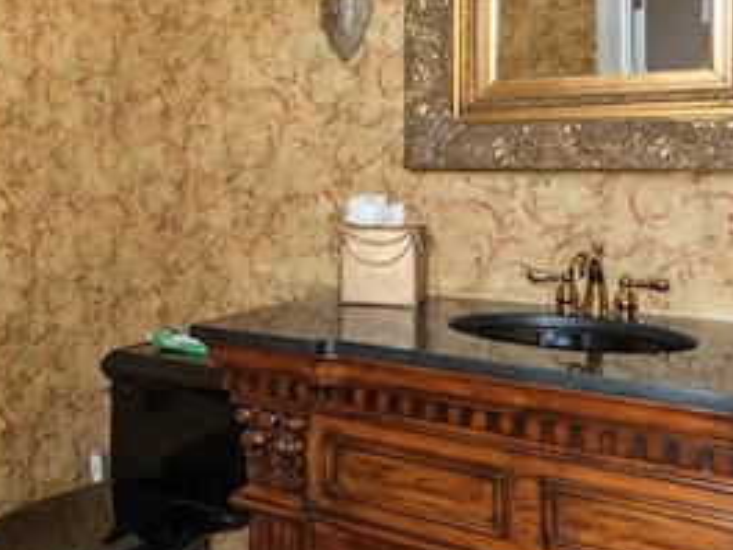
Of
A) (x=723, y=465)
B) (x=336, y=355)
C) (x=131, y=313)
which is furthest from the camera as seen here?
(x=131, y=313)

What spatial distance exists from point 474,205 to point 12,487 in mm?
1477

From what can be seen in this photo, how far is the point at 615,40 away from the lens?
1.64 m

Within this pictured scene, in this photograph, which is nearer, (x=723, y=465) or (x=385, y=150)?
(x=723, y=465)

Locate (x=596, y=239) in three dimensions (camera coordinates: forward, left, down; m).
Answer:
(1.70, -0.47, -0.08)

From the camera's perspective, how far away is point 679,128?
159 centimetres

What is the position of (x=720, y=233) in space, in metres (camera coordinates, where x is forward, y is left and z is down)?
(1.59, -0.67, -0.09)

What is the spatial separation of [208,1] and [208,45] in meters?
0.12

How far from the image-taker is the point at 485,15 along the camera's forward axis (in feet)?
5.76

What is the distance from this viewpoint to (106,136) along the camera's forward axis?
2.38 meters

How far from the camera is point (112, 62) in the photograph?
2364 millimetres

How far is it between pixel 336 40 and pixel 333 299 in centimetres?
64

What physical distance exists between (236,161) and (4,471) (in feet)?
3.44

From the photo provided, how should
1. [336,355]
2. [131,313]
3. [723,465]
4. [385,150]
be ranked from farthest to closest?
[131,313], [385,150], [336,355], [723,465]

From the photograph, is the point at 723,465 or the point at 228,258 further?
the point at 228,258

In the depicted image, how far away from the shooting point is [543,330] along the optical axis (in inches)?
66.3

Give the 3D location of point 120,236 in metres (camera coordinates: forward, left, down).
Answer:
(2.41, 0.75, -0.12)

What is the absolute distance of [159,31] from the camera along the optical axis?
7.40ft

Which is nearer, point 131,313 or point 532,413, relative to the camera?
point 532,413

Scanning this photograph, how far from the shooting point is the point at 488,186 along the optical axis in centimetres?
182

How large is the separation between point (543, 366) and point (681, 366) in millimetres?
204

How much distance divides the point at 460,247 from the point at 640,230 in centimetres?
39

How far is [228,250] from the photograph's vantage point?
2193 mm
